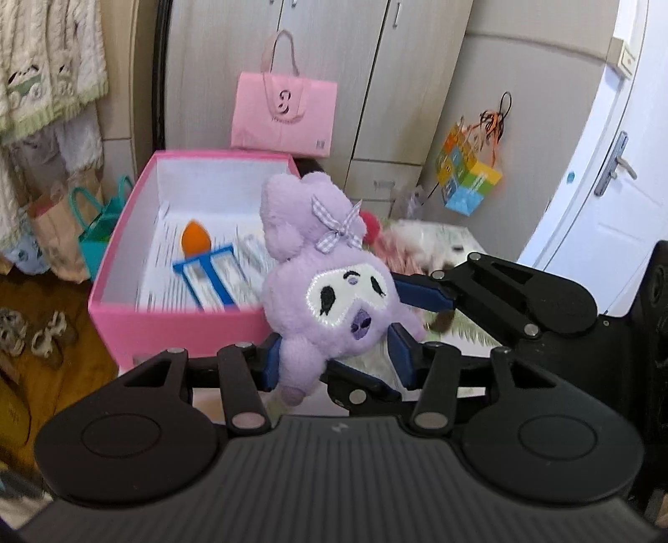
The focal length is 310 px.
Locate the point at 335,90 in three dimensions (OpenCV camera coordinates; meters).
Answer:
(-0.007, -0.538, 0.902)

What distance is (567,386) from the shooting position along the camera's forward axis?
0.201 feet

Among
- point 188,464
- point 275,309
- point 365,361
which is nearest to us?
point 188,464

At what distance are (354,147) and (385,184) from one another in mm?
243

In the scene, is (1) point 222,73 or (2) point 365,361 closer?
(2) point 365,361

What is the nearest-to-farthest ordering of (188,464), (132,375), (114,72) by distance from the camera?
(188,464) → (132,375) → (114,72)

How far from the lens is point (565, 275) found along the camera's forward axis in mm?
889

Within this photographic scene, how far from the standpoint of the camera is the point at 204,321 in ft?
0.680

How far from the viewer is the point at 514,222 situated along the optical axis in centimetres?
82.7

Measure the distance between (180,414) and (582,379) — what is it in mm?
152

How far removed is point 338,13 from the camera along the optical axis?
795mm

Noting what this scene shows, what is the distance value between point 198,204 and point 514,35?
3.575 feet

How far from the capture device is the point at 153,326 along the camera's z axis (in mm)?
198

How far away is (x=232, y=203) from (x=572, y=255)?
3.376 ft

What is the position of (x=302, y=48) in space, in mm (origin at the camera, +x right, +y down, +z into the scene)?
(-114, -687, 852)

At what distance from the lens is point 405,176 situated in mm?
1326

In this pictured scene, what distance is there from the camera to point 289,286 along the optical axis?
13.9 cm

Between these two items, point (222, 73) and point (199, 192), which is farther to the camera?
point (222, 73)

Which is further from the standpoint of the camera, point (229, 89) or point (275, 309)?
point (229, 89)

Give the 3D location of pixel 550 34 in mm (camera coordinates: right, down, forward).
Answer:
(634, -664, 577)

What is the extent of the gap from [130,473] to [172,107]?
3.615 feet

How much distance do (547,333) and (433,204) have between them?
3.962 ft

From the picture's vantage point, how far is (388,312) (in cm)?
15.1
